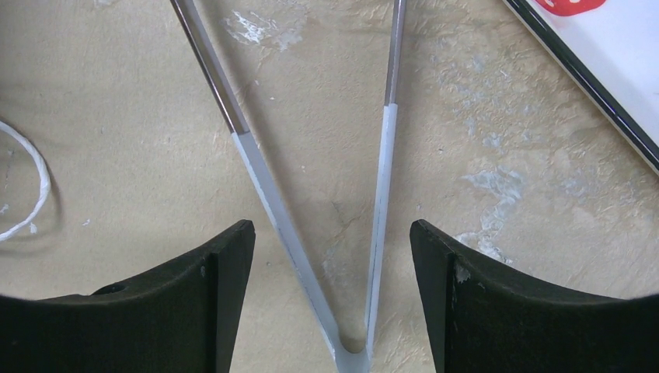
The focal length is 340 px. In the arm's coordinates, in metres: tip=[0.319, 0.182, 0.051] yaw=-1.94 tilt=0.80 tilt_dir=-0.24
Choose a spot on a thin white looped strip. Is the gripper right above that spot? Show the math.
Thin white looped strip: at (44, 186)
Going straight down, the gripper lands at: (342, 212)
Error right in the image ≈ -0.180 m
Error up in the image ≈ 0.014 m
Image right, in the arm's axes = (cos(yaw), sin(yaw)) = (cos(-1.94), sin(-1.94)) = (-0.361, -0.933)
Image up, in the arm's axes = (-sin(yaw), cos(yaw)) = (0.933, -0.361)
Move = error right × image right + error up × image up = -0.180 × (-0.361, -0.933) + 0.014 × (0.933, -0.361) = (0.078, 0.163) m
New position = tip + move = (0.319, 0.182) + (0.078, 0.163) = (0.397, 0.345) m
Length of the move = √(0.078² + 0.163²) = 0.181 m
Lined up (within 0.02 m)? 0.181 ≥ 0.02, so no
